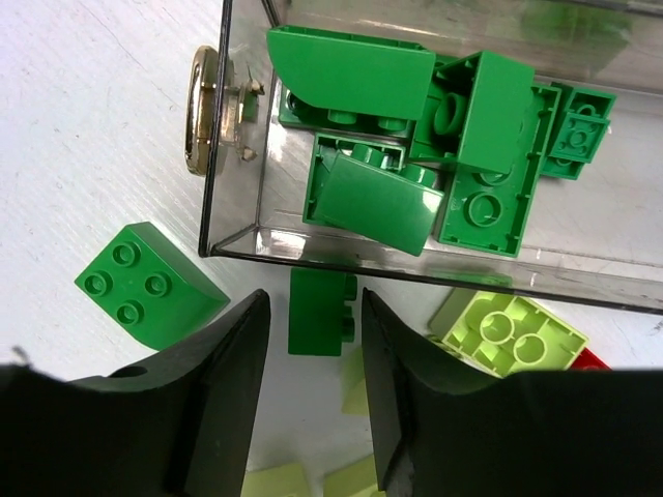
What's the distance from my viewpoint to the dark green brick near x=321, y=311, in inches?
5.6
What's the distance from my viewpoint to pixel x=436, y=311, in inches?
6.8
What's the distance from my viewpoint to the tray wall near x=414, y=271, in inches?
4.6
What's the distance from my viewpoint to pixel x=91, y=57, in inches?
6.2
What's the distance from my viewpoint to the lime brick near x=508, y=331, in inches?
6.0
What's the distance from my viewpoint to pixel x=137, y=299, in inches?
6.1
